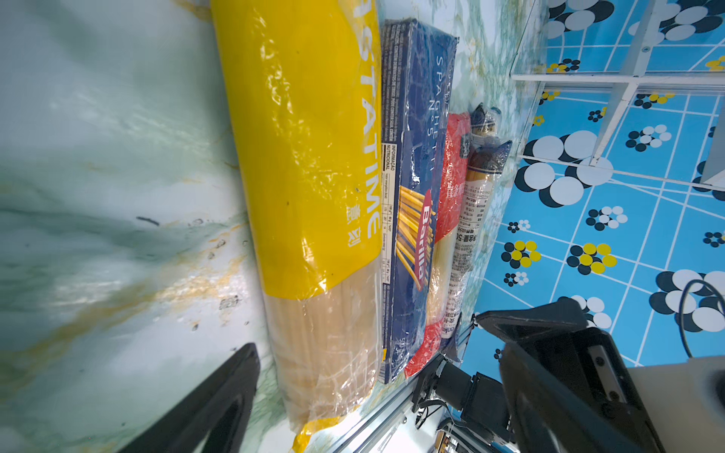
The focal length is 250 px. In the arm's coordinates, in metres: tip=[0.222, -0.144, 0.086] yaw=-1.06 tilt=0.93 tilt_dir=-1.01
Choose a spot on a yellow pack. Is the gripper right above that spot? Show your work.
Yellow pack: pixel (313, 176)
Where the gripper would land: (285, 292)
Gap right in the picture ≈ 0.016 m
Gap up in the picture ≈ 0.053 m
Picture right, in the arm's axes = (cos(yaw), sin(yaw)) = (cos(-1.06), sin(-1.06)) = (0.489, -0.872)
Picture up, in the arm's axes = (-sin(yaw), cos(yaw)) = (0.872, 0.489)
Move = gap right × picture right + gap up × picture up = 0.016 × (0.489, -0.872) + 0.053 × (0.872, 0.489) = (0.054, 0.012) m
Goal = tip + move = (0.222, -0.144) + (0.054, 0.012) = (0.276, -0.132) m
Length of the move = √(0.054² + 0.012²) = 0.055 m
Lined up (within 0.02 m)? 0.055 ≥ 0.02, so no
